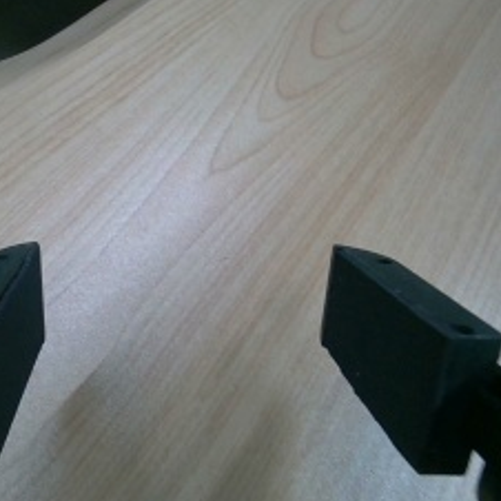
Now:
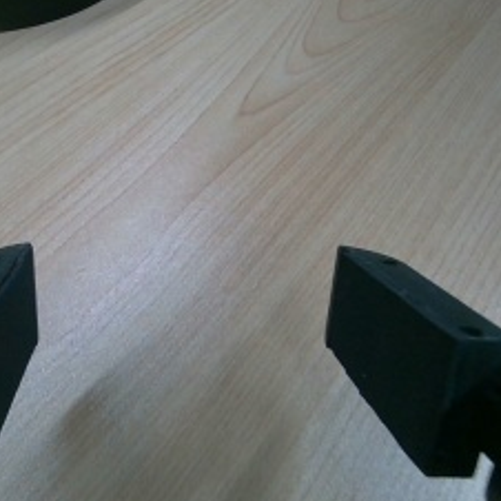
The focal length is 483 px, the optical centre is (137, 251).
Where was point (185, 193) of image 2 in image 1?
[150, 273]
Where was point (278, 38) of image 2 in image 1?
[248, 79]
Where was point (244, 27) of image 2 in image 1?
[212, 66]
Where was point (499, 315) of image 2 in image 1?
out of view
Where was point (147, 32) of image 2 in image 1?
[105, 72]
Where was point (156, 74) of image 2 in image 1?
[116, 124]
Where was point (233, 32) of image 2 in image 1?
[200, 71]
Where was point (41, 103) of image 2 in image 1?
out of view
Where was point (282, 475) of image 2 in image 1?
out of view
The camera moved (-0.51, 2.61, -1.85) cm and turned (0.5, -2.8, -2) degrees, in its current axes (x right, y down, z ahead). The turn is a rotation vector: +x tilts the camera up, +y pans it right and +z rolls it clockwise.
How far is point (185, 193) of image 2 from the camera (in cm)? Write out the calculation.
In image 1: (150, 273)
Lens distortion: small
Corrected for the turn = (150, 273) rotated by (-0.5, 2.8, 2) degrees = (173, 278)
Shift in y = 278 - 193 = 85 px
Pixels from centre = 278 - 251 = 27 px
Depth = (focal length * move down - pixels from centre * move ahead) / shift = (483 * 2.61 - 27 * (-1.85)) / 85 = (1260.63 - (-49.95)) / 85 = 1310.58 / 85 = 15.4 cm
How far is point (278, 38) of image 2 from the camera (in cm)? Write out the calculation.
In image 1: (248, 79)
Lens distortion: small
Corrected for the turn = (248, 79) rotated by (-0.5, 2.8, 2) degrees = (279, 86)
Shift in y = 86 - 38 = 48 px
Pixels from centre = 86 - 251 = -165 px
Depth = (focal length * move down - pixels from centre * move ahead) / shift = (483 * 2.61 - (-165) * (-1.85)) / 48 = (1260.63 - 305.25) / 48 = 955.38 / 48 = 19.9 cm
